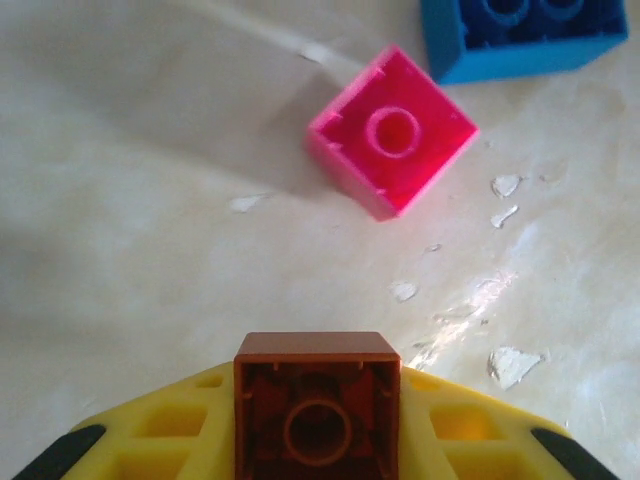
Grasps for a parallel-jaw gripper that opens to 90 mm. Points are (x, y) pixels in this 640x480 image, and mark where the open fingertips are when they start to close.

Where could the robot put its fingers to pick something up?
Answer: [[312, 83], [443, 213]]

